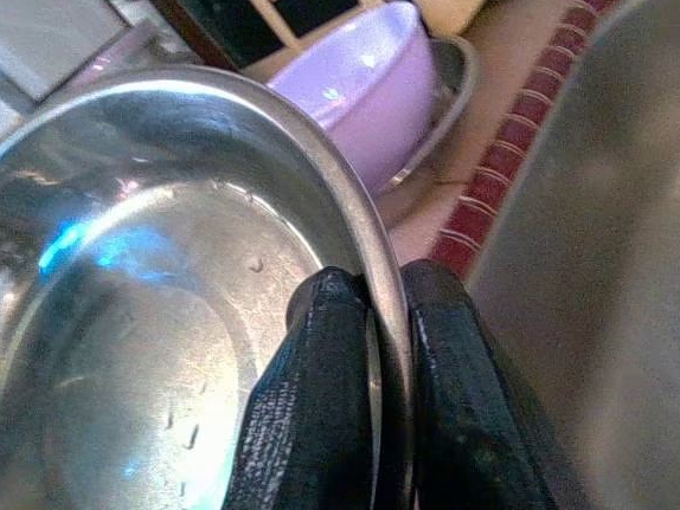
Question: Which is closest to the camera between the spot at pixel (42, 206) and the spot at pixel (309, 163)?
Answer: the spot at pixel (309, 163)

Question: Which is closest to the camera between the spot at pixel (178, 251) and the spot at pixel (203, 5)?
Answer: the spot at pixel (178, 251)

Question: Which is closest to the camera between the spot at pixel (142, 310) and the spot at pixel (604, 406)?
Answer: the spot at pixel (142, 310)

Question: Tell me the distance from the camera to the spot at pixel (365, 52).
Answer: approximately 27.7 cm

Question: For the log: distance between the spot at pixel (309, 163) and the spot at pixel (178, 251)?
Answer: approximately 7.3 cm

